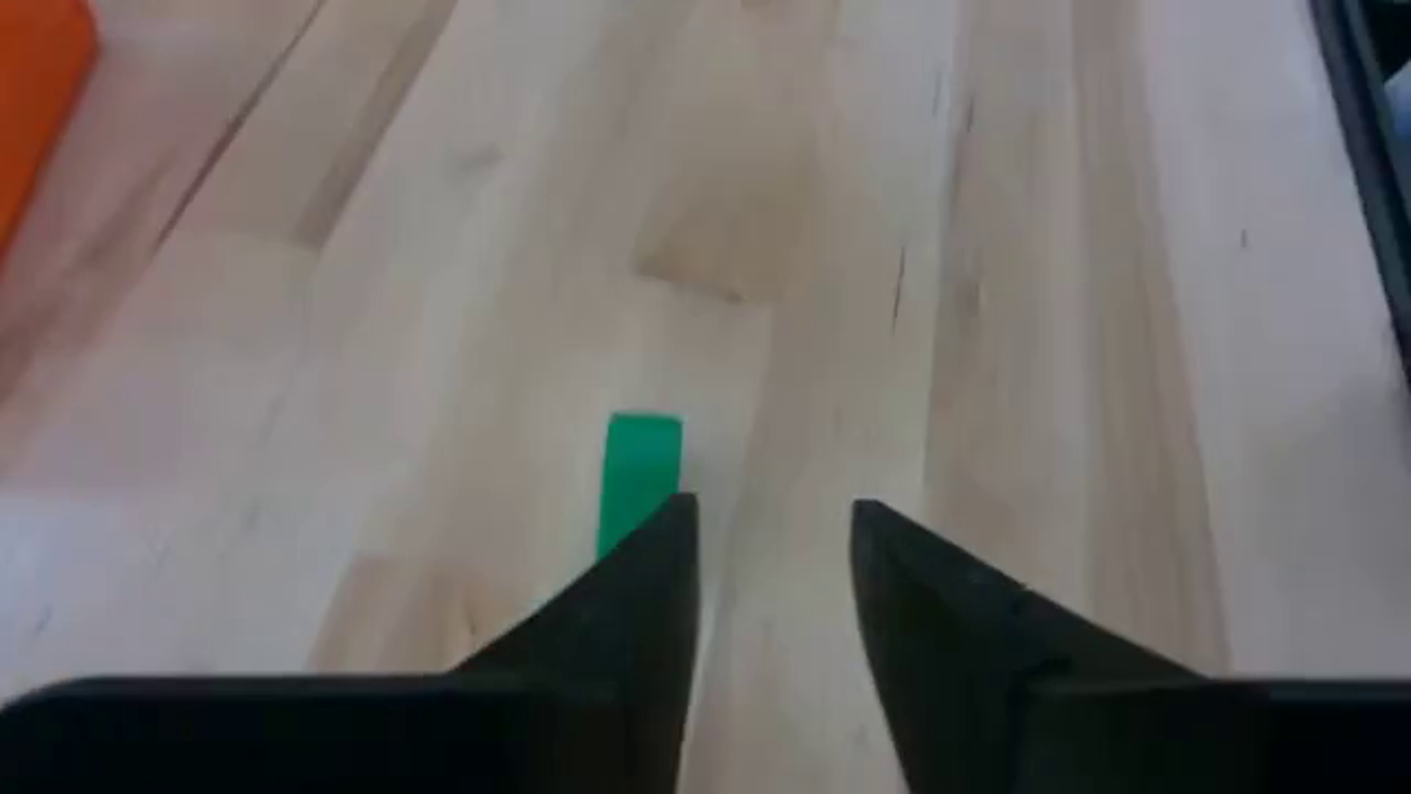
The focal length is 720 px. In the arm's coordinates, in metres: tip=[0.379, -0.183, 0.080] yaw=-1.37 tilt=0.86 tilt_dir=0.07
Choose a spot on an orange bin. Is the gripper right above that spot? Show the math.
Orange bin: pixel (60, 45)
Spot straight below the gripper: (714, 624)
Offset right in the image ≈ -0.200 m
Offset up in the image ≈ 0.163 m
Image right, in the arm's axes = (cos(yaw), sin(yaw)) = (cos(-1.37), sin(-1.37)) = (0.199, -0.980)
Image up, in the arm's axes = (-sin(yaw), cos(yaw)) = (0.980, 0.199)
Move = offset right * image right + offset up * image up = -0.200 * (0.199, -0.980) + 0.163 * (0.980, 0.199) = (0.120, 0.228) m
New position = tip + move = (0.379, -0.183) + (0.120, 0.228) = (0.499, 0.045) m
Distance to move = sqrt(0.120^2 + 0.228^2) = 0.258 m
Lined up (within 0.02 m)? 0.258 >= 0.02, so no
